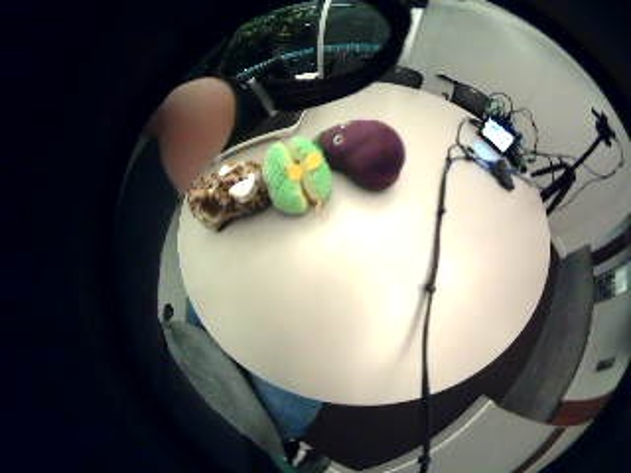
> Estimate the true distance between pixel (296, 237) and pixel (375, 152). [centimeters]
15.2 cm
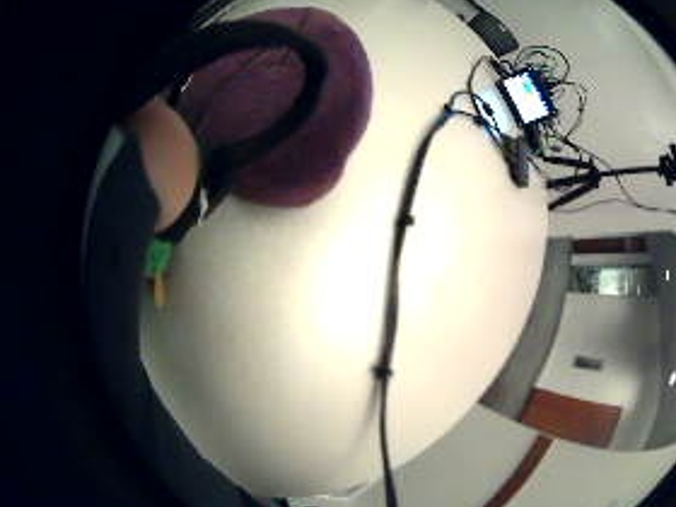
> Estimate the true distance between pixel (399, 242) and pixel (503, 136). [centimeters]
26.5 cm
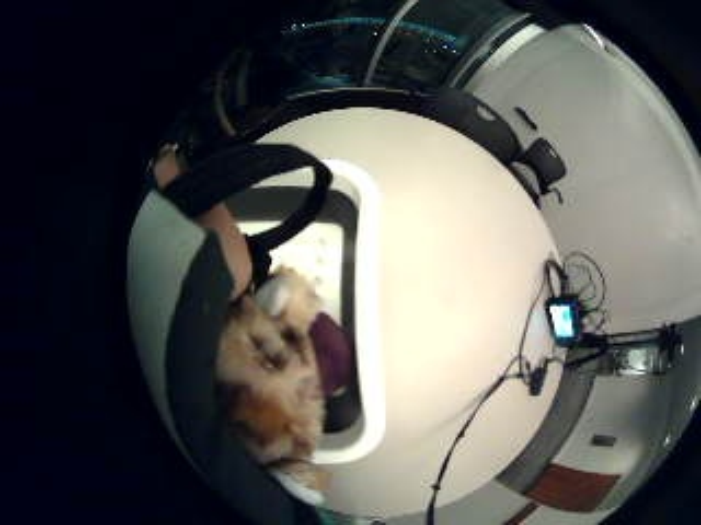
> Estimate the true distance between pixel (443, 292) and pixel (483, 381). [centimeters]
24.8 cm
